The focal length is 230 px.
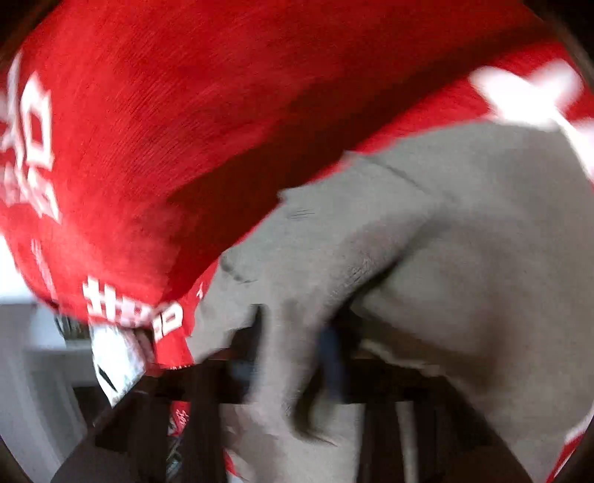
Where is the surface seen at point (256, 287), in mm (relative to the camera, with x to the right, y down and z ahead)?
(-34, 37, 224)

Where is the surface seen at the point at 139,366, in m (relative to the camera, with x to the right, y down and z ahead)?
(-0.530, 0.408, 0.595)

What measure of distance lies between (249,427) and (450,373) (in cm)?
23.7

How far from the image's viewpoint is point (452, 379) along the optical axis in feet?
0.28

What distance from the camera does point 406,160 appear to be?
120 mm

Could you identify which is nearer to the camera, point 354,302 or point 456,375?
point 456,375

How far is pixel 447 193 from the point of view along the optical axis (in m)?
0.10

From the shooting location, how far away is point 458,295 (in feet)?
0.29

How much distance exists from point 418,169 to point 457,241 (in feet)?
0.16

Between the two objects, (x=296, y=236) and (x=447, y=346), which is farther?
(x=296, y=236)

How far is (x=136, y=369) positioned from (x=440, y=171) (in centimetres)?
91.5

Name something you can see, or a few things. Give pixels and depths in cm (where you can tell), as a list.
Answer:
- red blanket [167,130]
- grey garment [463,260]: 9.0 cm

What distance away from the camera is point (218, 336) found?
0.929 feet

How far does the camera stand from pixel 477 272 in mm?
83

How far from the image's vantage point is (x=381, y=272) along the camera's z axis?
126 millimetres

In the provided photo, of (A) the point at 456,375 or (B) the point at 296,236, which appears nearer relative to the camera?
(A) the point at 456,375

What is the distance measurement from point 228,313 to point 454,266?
0.24 m

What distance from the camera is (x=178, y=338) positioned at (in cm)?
49.2
